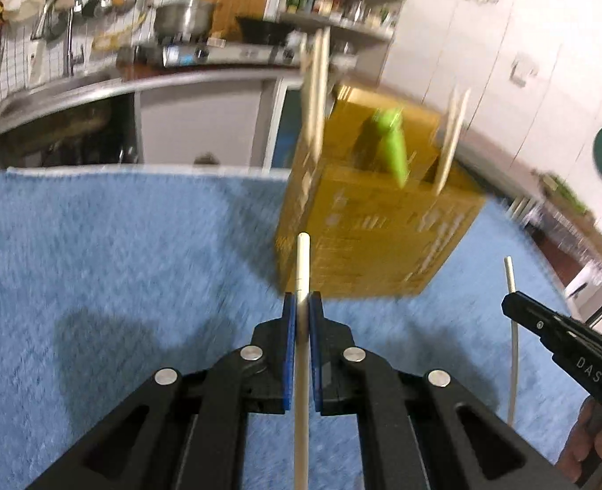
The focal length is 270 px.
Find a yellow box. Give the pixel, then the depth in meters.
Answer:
[373, 235], 0.194 meters

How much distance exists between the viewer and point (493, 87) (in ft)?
3.383

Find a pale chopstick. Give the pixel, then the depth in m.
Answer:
(303,271), 0.133 m

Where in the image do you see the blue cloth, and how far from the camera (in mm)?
(102, 262), 207 mm

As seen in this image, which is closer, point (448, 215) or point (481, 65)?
point (448, 215)

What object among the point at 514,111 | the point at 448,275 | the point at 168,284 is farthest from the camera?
the point at 514,111

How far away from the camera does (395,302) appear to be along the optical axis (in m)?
0.262

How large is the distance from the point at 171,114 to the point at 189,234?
798mm

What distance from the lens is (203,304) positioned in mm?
212

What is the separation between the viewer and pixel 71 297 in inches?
6.81

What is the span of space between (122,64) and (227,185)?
109.6 centimetres

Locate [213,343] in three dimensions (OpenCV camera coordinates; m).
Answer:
(-0.066, 0.075, 0.191)

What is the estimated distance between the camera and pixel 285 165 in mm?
1421

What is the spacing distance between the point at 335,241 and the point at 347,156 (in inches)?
3.25

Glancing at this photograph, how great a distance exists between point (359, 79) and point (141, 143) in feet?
3.862

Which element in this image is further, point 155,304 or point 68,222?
point 68,222

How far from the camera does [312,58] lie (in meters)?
0.173

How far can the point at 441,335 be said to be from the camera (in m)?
0.243

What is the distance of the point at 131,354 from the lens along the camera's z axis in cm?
16.4

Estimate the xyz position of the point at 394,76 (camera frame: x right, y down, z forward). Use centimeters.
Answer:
(59.5, -106.9, 143.0)
